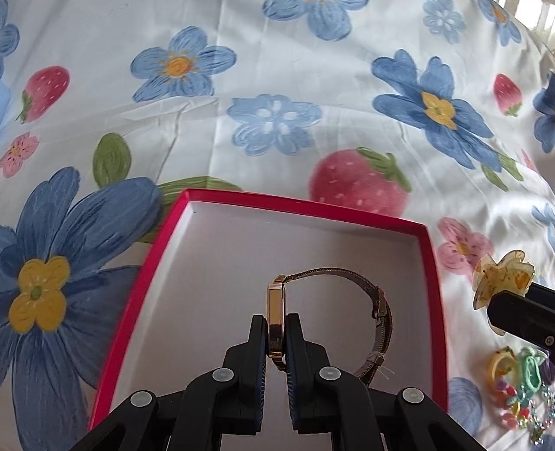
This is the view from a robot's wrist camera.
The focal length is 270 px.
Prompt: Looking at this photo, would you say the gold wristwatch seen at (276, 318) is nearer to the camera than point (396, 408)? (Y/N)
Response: N

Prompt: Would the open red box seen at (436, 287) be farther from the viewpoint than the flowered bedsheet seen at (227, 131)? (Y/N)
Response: N

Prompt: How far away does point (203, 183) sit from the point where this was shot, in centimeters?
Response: about 25.0 cm

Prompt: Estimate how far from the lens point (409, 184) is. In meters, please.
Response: about 0.263 m

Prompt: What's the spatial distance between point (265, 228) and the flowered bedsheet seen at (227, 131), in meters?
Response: about 0.135 m

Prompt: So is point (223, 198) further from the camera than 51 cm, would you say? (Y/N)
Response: N

